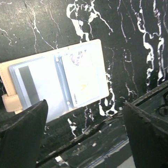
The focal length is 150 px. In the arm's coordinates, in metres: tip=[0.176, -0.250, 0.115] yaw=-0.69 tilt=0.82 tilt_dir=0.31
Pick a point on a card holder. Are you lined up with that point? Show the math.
Card holder: pixel (7, 87)
Going straight down, the gripper lands at: (55, 86)
Error right in the picture ≈ -0.062 m
Error up in the picture ≈ 0.003 m
Picture right, in the arm's axes = (cos(yaw), sin(yaw)) = (cos(-0.69), sin(-0.69)) = (0.771, -0.637)
Picture up, in the arm's axes = (-sin(yaw), cos(yaw)) = (0.637, 0.771)
Move = error right * picture right + error up * picture up = -0.062 * (0.771, -0.637) + 0.003 * (0.637, 0.771) = (-0.046, 0.042) m
Goal = tip + move = (0.176, -0.250) + (-0.046, 0.042) = (0.130, -0.208) m
Length of the move = sqrt((-0.046)^2 + 0.042^2) = 0.062 m
Lined up (within 0.02 m)? 0.062 >= 0.02, so no
